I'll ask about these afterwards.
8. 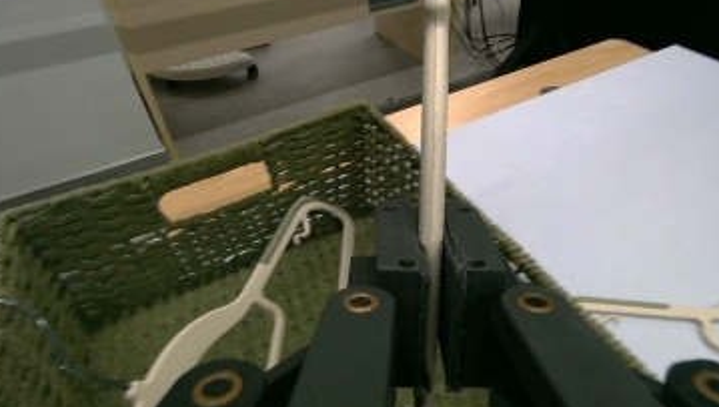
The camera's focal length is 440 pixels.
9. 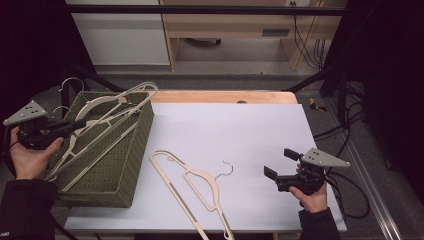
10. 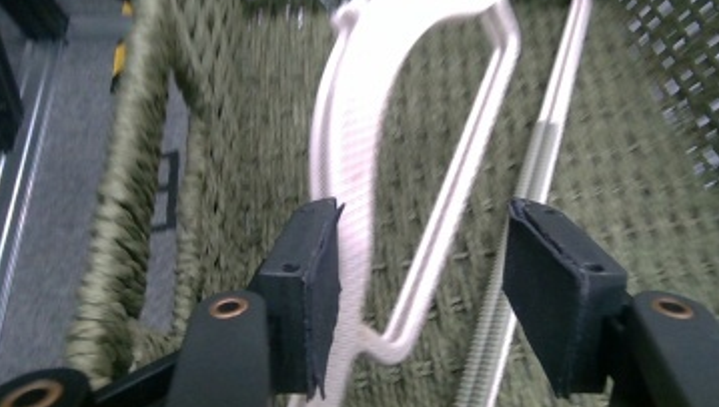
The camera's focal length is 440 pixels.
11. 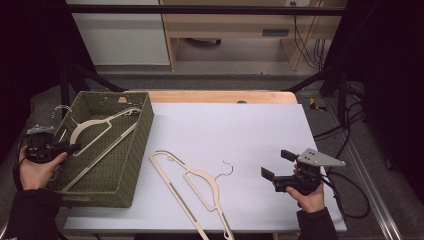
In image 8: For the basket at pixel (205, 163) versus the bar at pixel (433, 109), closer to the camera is the bar.
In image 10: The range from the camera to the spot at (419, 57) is 27cm.
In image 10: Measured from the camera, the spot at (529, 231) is 9cm away.
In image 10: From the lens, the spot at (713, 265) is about 21cm away.
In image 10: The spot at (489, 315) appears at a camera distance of 19cm.
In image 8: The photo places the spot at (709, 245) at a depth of 38cm.
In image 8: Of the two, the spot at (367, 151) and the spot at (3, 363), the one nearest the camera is the spot at (3, 363).
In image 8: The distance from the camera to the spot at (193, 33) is 132cm.
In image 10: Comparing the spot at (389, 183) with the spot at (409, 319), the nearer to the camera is the spot at (409, 319).
